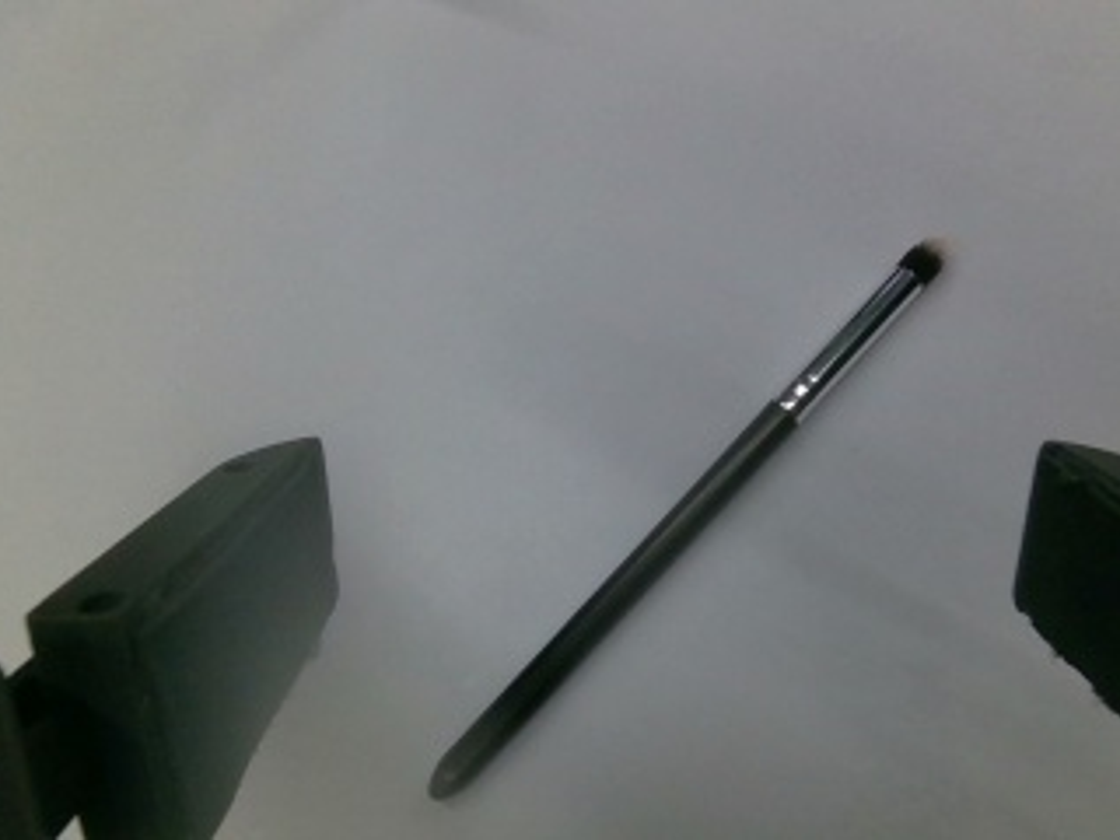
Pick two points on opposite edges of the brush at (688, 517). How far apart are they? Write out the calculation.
Actual size ≈ 15.3 cm
Edges: (432, 796), (935, 250)
Apparent size = √((935 − 432)² + (796 − 250)²) = 742 px
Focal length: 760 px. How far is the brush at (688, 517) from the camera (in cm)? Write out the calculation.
Distance from the camera = focal length × actual size ÷ apparent size = 760 × 15.3 ÷ 742 = 15.7 cm
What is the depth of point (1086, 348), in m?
0.15
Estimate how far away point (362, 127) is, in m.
0.20
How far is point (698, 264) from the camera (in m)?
0.17
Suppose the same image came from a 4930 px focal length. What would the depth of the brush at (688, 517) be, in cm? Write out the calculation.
Distance from the camera = focal length × actual size ÷ apparent size = 4930 × 15.3 ÷ 742 = 101.7 cm
